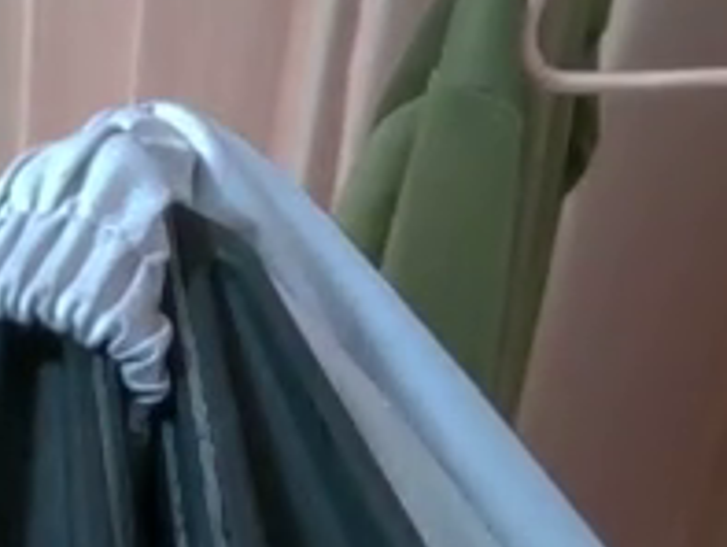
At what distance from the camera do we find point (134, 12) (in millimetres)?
852

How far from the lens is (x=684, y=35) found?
686 millimetres

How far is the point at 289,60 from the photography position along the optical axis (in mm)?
803

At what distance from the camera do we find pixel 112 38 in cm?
87.1

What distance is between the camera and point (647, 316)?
756 millimetres

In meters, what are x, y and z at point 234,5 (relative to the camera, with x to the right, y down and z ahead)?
(-0.087, -0.180, 0.808)

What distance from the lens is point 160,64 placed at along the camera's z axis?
0.86m

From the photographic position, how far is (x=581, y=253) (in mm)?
763

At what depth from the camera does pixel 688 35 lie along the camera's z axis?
26.97 inches

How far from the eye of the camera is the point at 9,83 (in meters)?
0.96
